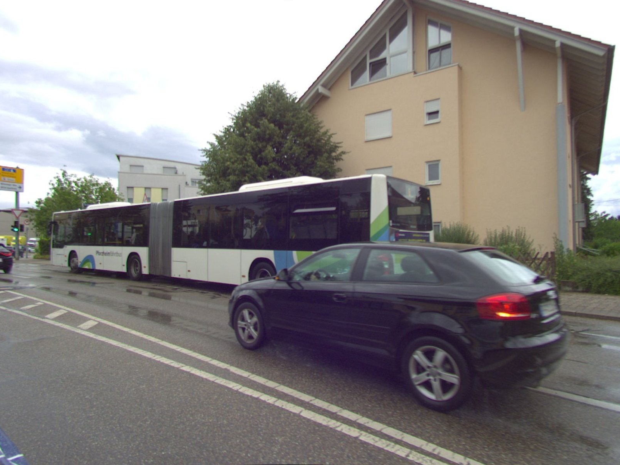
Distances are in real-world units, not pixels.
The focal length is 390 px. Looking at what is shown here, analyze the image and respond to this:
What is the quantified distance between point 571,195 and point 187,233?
14.6m

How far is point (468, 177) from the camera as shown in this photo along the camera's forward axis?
58.1ft

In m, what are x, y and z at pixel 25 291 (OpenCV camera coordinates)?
(-8.11, 1.65, 10.62)

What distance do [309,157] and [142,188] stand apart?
35.9 meters

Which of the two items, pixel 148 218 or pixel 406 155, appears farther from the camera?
pixel 406 155

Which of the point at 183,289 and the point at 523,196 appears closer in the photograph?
the point at 183,289

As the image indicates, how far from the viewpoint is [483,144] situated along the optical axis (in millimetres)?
17401

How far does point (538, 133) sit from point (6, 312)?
60.8ft

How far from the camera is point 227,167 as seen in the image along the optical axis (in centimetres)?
1783

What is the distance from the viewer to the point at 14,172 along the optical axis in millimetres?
28715

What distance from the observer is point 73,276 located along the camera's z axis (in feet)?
51.7

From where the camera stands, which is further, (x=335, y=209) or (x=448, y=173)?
(x=448, y=173)

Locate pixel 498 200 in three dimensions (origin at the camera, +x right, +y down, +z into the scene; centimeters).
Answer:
(804, -134, 1705)

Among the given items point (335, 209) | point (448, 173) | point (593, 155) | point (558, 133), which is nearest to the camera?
point (335, 209)

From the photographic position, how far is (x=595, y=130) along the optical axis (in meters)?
23.9

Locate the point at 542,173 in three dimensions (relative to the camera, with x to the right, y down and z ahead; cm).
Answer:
(937, -231, 1613)

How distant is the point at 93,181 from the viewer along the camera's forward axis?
3157 cm

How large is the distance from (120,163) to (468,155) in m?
44.1

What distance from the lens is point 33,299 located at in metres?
9.13

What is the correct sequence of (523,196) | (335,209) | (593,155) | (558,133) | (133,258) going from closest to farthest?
(335,209) → (133,258) → (558,133) → (523,196) → (593,155)

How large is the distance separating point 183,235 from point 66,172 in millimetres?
24836

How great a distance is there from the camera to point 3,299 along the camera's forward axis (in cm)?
913

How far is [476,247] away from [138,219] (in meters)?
14.3
